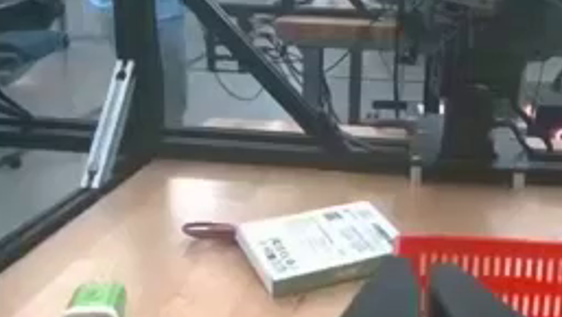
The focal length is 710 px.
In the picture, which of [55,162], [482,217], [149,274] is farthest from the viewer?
[55,162]

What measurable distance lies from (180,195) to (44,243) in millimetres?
146

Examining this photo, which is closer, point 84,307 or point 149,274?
point 84,307

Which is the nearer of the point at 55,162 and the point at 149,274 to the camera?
the point at 149,274

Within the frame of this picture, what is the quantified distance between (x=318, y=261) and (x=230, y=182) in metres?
0.243

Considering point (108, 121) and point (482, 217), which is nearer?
point (482, 217)

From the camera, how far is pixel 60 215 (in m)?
0.651

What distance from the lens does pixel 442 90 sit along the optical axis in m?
0.733

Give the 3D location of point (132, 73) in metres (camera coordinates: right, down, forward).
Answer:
(-0.155, -0.090, 0.788)

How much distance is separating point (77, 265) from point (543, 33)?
40.3 centimetres

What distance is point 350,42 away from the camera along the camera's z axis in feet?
6.623

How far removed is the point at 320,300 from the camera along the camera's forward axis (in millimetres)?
500

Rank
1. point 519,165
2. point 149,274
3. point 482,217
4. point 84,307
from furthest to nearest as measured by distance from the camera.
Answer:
point 519,165
point 482,217
point 149,274
point 84,307

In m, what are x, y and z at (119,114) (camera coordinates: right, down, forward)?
(-0.164, -0.044, 0.768)

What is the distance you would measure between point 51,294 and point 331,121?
0.367 meters

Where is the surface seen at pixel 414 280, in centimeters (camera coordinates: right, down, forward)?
(1.9, 1.7, 9.9)

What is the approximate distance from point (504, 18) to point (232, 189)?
0.311 metres

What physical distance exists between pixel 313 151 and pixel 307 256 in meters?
0.268

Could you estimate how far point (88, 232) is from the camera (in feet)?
2.048

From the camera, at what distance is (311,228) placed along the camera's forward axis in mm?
567

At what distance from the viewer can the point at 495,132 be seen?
0.774m

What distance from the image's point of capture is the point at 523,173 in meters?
0.726

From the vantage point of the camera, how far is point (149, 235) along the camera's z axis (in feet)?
2.025
